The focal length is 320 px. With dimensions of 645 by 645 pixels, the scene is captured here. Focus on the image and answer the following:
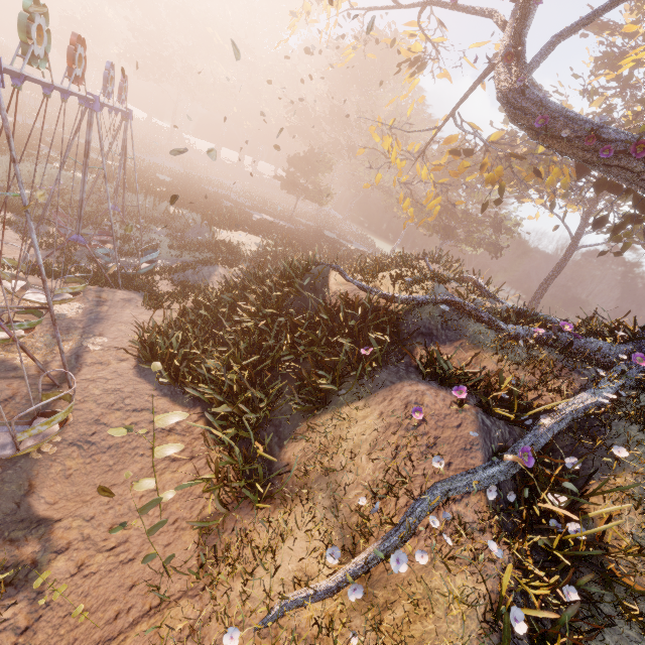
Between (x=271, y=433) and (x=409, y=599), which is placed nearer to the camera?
(x=409, y=599)

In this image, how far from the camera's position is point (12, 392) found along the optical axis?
708 centimetres

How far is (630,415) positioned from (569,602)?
17.1ft

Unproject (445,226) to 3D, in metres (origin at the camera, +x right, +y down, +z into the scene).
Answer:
(14.59, -11.38, 38.12)

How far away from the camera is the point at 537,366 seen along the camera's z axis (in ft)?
29.1

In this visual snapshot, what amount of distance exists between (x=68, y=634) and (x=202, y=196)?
108 feet

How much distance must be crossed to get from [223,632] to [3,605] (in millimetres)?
3250

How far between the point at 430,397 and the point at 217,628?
5262 millimetres

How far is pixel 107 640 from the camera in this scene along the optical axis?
14.3ft

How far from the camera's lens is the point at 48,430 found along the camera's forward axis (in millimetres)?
6191

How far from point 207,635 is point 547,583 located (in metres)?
4.81

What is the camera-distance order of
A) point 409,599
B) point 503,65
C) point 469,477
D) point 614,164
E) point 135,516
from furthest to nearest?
1. point 503,65
2. point 614,164
3. point 135,516
4. point 469,477
5. point 409,599

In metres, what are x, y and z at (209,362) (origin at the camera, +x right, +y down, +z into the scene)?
(-3.10, 1.09, 8.80)

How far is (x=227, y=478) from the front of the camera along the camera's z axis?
6.48 metres

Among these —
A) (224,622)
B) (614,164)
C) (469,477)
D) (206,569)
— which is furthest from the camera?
(614,164)

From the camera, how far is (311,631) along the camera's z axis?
4301mm

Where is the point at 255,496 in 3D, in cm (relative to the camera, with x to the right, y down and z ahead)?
(-128, 332, 617)

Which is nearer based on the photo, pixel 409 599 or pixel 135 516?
pixel 409 599

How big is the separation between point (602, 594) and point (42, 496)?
9.73 meters

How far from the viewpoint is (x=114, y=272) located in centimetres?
1359

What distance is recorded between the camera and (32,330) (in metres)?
8.45

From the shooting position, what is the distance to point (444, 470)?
242 inches
